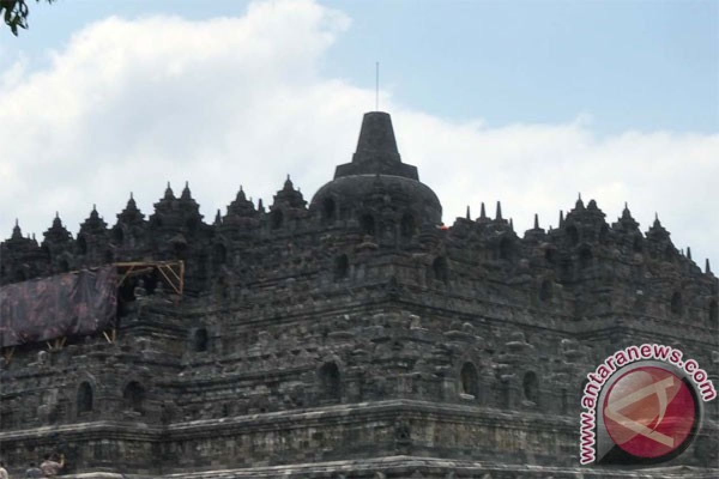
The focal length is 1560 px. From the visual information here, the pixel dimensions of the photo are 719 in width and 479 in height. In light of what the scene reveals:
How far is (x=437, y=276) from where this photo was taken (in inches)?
2435

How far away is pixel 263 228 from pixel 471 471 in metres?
17.5

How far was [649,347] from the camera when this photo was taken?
63.5 m

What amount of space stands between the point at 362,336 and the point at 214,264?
13593 mm

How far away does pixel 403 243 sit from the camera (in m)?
61.8

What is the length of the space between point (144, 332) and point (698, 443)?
23.0 m

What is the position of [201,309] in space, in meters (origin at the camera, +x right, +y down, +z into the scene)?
(-6.54, 2.88, 64.38)

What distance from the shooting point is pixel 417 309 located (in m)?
59.6

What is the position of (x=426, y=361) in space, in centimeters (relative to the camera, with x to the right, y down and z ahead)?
(237, 432, 5528)

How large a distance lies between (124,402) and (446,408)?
13619 mm

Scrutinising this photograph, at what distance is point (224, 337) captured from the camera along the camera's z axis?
6247 centimetres

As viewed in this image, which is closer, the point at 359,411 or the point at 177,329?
the point at 359,411

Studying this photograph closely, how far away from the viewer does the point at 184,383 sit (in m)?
62.1

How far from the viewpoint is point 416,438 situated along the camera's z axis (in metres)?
53.4

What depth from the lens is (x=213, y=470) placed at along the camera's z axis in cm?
5903

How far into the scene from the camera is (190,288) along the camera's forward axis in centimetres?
6825

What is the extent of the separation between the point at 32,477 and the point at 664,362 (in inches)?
957

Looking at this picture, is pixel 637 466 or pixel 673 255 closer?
pixel 637 466

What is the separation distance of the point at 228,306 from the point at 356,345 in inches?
350

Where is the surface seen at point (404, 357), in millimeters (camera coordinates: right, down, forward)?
(1564, 4147, 54656)
